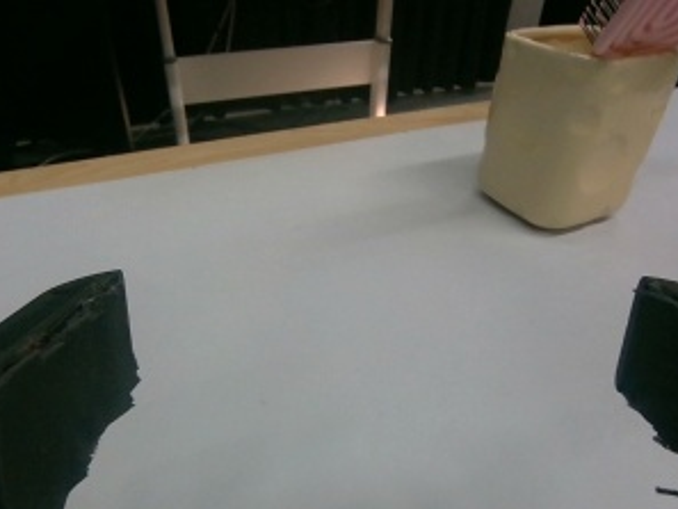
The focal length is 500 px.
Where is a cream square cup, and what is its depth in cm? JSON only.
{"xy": [578, 103], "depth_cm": 27.5}
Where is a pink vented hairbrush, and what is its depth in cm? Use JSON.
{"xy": [633, 28], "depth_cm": 25.7}
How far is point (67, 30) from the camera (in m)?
1.43
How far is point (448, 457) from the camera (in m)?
0.19
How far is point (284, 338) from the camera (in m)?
0.25
